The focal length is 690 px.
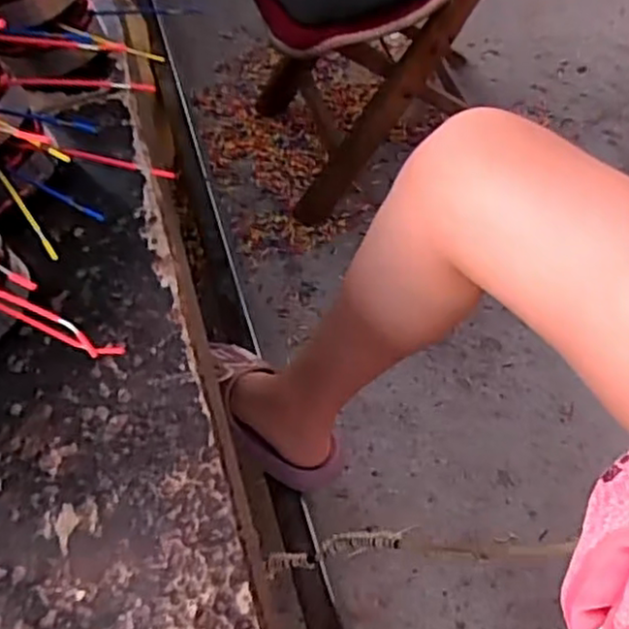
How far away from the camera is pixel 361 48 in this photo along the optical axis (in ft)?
3.125

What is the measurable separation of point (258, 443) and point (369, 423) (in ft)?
0.759

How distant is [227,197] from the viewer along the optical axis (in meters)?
1.252

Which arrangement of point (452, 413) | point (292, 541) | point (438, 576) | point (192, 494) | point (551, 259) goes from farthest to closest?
point (452, 413) → point (438, 576) → point (292, 541) → point (551, 259) → point (192, 494)

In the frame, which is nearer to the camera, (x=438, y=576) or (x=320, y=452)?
(x=320, y=452)

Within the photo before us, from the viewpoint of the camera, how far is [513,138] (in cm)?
45.8

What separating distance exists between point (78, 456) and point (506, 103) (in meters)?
1.093

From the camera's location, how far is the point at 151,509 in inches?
14.30

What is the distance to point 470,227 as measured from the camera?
17.94 inches

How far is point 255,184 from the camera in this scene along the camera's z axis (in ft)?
4.153

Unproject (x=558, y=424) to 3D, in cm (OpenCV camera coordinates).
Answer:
(33.9, 15.0, 89.7)

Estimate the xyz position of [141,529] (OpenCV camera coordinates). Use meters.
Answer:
(-0.079, 0.104, 0.359)

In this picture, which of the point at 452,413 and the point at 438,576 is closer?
the point at 438,576

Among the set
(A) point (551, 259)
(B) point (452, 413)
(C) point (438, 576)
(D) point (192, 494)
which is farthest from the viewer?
(B) point (452, 413)

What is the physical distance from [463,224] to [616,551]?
264mm

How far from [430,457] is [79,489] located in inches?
24.05

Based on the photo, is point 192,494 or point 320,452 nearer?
point 192,494

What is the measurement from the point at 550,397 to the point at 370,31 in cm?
55.0

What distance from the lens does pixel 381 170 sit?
4.004ft

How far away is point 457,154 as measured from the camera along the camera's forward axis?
459mm

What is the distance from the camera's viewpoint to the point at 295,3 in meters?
0.903

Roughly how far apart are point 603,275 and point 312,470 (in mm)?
438

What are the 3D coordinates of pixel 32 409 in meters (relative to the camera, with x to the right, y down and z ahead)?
(-0.148, 0.051, 0.416)
